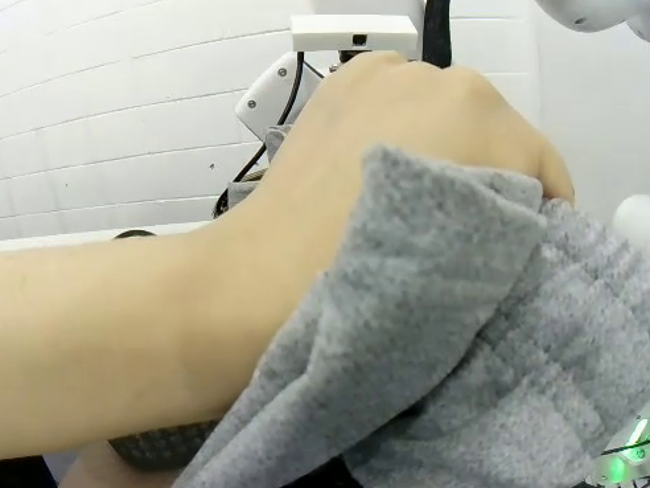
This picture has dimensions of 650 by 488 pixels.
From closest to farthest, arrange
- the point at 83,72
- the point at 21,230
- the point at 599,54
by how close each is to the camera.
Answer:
1. the point at 599,54
2. the point at 83,72
3. the point at 21,230

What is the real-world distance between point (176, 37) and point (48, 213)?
3.156 ft

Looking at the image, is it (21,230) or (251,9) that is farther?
(21,230)

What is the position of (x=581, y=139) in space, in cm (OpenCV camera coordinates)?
(91.9, -37.9, 151.0)

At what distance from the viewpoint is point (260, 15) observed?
1.541 metres

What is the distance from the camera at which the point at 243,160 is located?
1.715 metres

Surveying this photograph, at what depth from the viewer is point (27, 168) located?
5.877ft

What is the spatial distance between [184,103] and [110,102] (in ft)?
1.027

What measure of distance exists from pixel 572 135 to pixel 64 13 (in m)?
1.971

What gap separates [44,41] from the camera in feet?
5.211

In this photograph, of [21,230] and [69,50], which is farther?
[21,230]

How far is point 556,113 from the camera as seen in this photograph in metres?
1.487

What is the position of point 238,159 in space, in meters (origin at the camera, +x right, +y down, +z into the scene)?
(-0.315, -0.313, 1.716)

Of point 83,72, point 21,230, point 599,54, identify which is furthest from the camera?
point 21,230

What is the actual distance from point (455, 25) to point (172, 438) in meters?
1.564

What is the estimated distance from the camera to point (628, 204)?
0.622 metres

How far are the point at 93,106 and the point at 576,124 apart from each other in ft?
5.935

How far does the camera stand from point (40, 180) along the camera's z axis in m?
1.803

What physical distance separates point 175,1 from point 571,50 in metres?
1.401

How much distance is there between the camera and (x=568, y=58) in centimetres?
140.1

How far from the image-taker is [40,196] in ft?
6.005

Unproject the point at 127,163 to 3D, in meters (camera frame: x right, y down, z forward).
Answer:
(-0.771, -0.325, 1.748)

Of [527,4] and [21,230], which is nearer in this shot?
[527,4]
